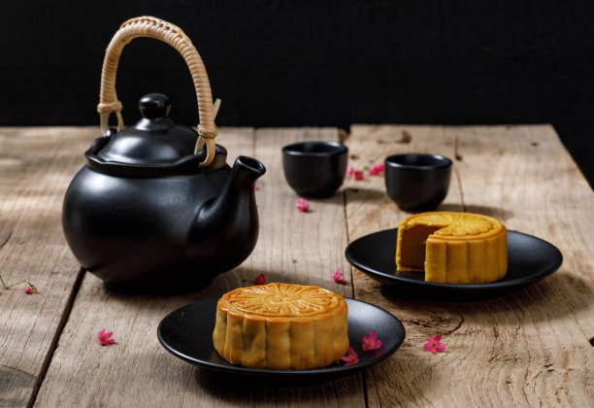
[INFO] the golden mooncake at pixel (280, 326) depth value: 68.5 centimeters.
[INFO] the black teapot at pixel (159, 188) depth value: 80.6 centimeters.
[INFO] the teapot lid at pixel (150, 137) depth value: 81.3 centimeters.
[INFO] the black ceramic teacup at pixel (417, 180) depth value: 101.9 centimeters.
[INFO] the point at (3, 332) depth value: 77.4 centimeters.
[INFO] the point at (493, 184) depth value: 112.5 centimeters.
